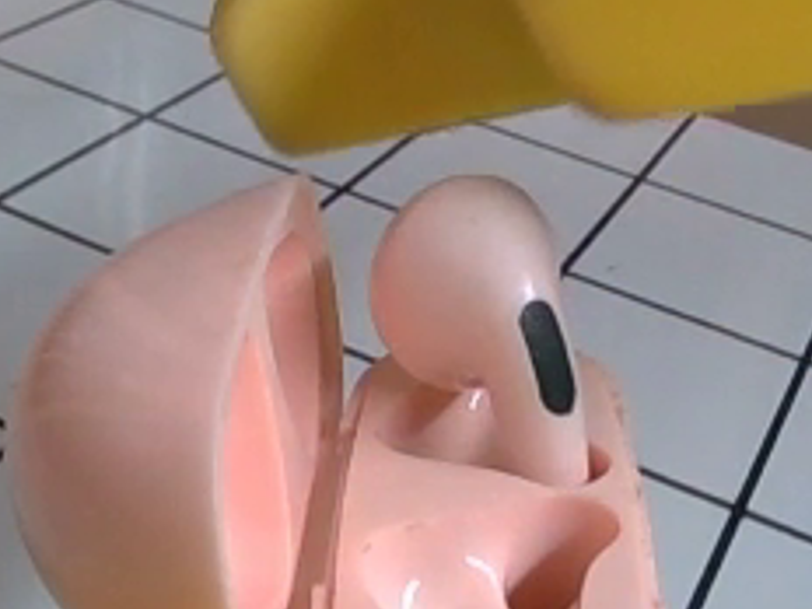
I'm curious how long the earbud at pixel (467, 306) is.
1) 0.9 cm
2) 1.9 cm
2
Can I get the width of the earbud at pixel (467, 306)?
1.2 cm
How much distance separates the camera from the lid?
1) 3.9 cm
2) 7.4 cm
2
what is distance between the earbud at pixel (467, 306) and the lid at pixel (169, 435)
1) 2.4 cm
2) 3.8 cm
1
